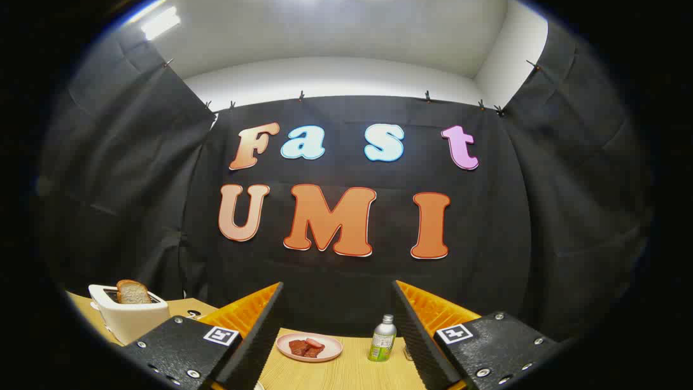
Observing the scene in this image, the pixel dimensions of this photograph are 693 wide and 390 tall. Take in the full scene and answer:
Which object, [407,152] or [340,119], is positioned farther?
[340,119]

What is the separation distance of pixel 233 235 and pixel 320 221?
46.9cm

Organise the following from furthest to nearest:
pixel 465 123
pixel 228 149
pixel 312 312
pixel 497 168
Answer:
pixel 228 149
pixel 465 123
pixel 497 168
pixel 312 312

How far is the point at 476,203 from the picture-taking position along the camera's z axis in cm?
83.4

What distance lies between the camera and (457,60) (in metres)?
1.77

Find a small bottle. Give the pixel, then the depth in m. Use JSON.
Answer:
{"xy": [382, 339], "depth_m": 0.411}

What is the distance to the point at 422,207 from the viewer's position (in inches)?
33.77

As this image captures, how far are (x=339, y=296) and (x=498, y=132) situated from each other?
135.5 centimetres

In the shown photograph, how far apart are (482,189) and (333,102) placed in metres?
1.03

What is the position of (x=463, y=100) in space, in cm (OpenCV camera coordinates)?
(117.9, -108.7, 165.5)

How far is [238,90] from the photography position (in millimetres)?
1681

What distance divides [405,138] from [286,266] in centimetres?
91.2

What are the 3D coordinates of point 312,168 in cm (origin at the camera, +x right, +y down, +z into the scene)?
(-16.4, -15.0, 100.3)

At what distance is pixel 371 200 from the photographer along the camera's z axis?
2.922ft

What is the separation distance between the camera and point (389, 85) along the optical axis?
168.6 cm

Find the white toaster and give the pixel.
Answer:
(130, 318)

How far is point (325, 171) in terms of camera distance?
983mm

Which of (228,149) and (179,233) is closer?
(179,233)

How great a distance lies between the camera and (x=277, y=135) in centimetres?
114.3
